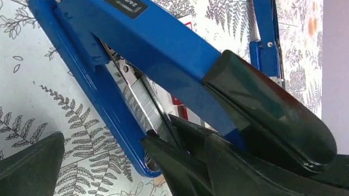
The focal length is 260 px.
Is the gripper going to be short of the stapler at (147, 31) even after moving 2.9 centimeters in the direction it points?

No

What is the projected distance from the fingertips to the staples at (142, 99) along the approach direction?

~0.023 meters

